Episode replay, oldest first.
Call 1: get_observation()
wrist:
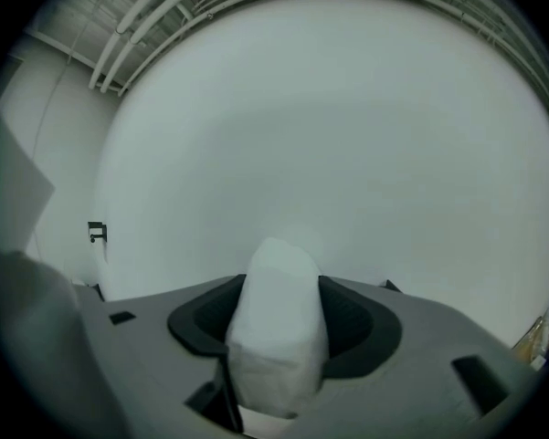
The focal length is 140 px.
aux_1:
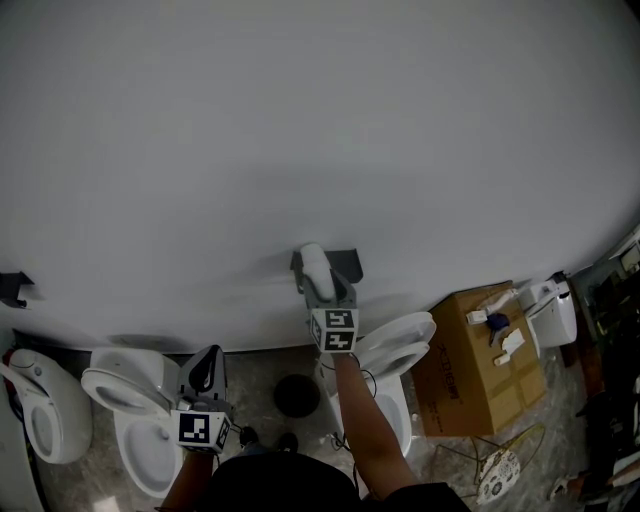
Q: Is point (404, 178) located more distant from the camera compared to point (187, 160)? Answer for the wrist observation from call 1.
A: no
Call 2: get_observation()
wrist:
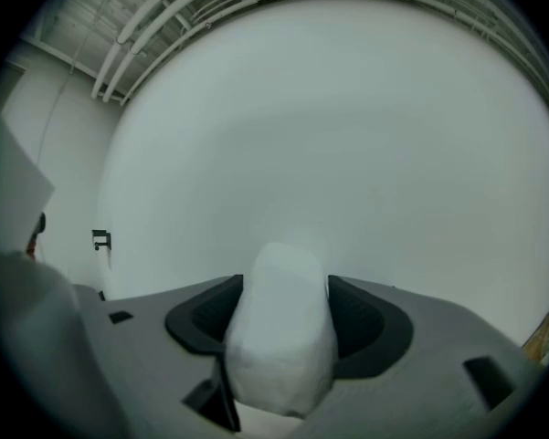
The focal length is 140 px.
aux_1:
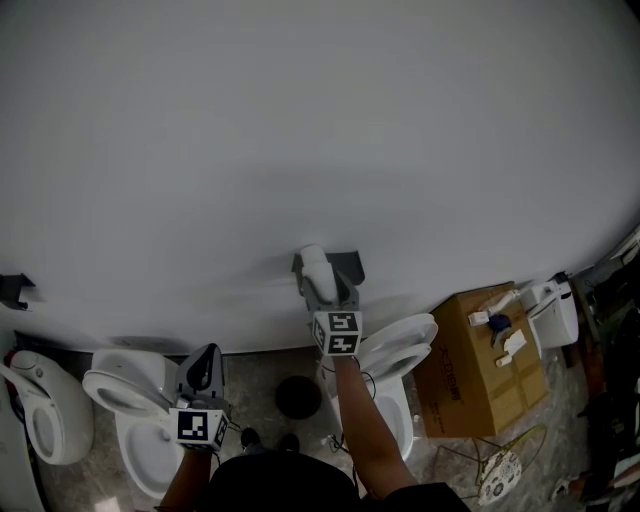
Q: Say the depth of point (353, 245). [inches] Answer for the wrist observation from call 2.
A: 7.0 inches
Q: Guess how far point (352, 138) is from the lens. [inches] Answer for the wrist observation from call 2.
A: 7.2 inches
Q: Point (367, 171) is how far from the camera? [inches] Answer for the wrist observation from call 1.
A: 6.5 inches
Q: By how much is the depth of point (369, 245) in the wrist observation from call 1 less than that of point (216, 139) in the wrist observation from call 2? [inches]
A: 2.7 inches
